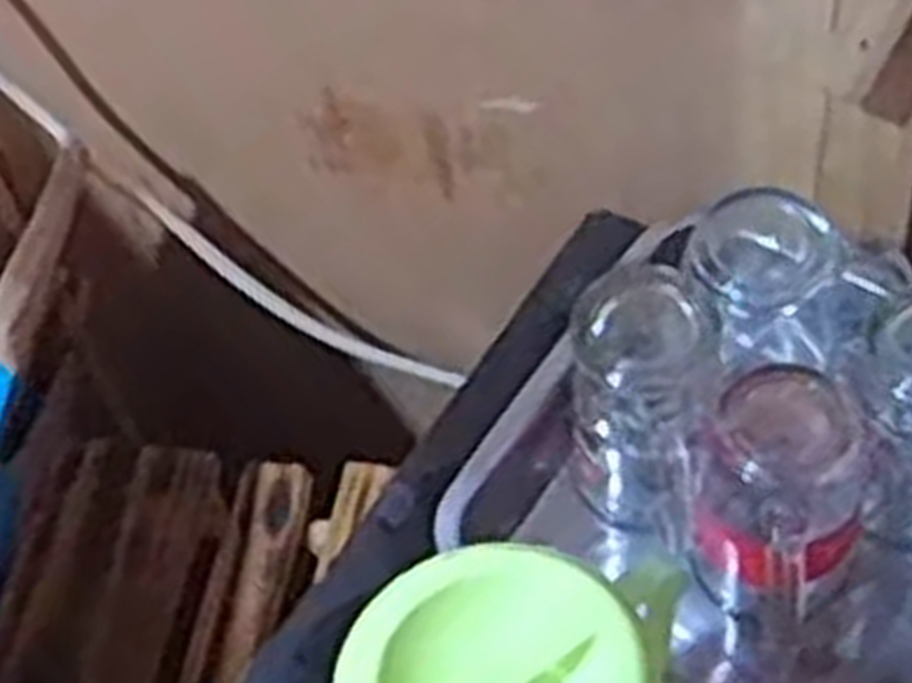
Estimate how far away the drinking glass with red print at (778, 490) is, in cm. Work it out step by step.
Edge pixels: (781, 366), (783, 610)
Actual span ≈ 11.2 cm
Span in the image = sqrt((783 - 781)^2 + (610 - 366)^2) = 244 px
Focal length ≈ 1600 px
Depth = focal length * actual span / span in the image = 1600 * 11.2 / 244 = 73.4 cm
